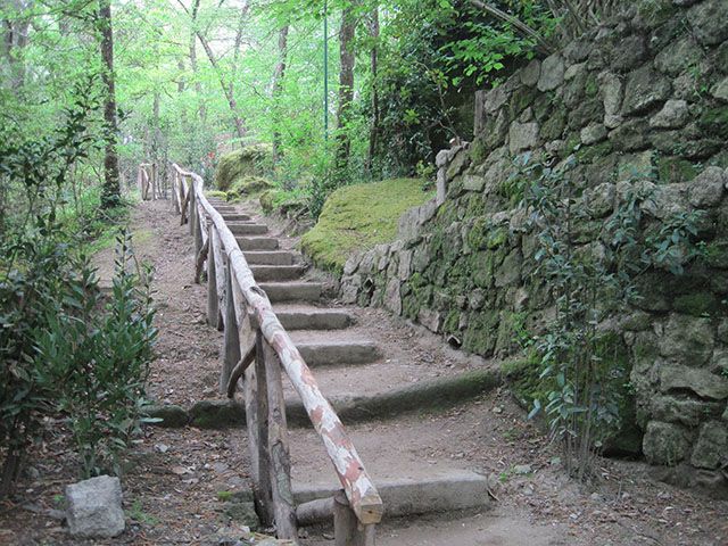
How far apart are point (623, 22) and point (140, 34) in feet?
43.5

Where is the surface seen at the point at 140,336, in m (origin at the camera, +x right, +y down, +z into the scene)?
(-1.08, 0.30, 3.10)

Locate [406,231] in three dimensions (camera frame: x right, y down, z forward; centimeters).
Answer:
(42, -41, 639)

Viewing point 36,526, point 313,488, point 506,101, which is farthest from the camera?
point 506,101

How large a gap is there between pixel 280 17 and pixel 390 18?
187 cm

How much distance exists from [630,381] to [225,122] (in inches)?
884

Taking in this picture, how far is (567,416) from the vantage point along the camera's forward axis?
11.4 ft

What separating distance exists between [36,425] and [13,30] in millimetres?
12748

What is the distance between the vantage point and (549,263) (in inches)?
140

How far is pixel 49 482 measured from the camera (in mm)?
3008

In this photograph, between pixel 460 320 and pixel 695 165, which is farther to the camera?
pixel 460 320

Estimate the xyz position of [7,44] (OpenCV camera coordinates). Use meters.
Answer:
(-6.75, -4.32, 12.16)

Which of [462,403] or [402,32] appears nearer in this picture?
[462,403]

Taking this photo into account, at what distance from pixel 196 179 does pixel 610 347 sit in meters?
7.76

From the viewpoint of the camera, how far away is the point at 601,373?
356 cm

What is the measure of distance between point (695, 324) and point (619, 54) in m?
1.86

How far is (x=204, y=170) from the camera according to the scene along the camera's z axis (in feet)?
61.2

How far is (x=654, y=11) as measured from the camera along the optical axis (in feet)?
12.7

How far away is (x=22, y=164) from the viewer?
10.5ft

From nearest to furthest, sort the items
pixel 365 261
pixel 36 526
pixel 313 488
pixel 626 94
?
pixel 36 526
pixel 313 488
pixel 626 94
pixel 365 261

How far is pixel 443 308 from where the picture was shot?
17.8 ft

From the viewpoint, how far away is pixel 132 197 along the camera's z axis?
15.7 meters

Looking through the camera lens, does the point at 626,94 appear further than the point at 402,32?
No
